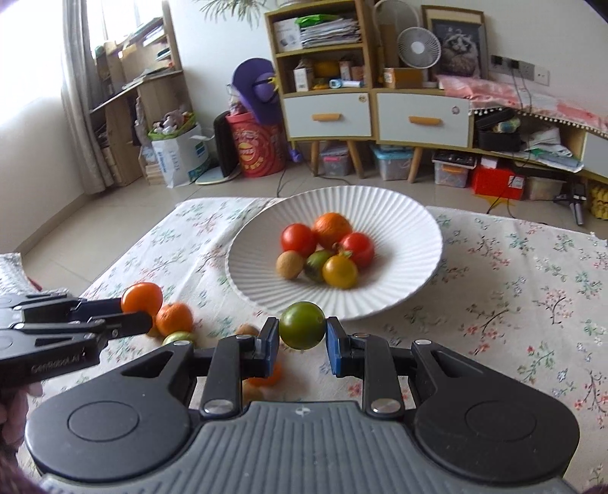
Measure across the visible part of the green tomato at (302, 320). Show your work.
True size ≈ 2.5 cm
Opposite edges: (302, 301), (302, 350)
Size in the image = 350 - 301 = 49 px
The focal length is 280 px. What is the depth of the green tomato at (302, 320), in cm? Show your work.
Distance = focal length · true size / size in the image = 280 · 2.5 / 49 = 14.3 cm
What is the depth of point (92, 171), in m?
1.668
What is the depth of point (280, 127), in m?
1.338
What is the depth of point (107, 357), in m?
0.245
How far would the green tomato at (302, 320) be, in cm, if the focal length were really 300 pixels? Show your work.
Distance = focal length · true size / size in the image = 300 · 2.5 / 49 = 15.3 cm
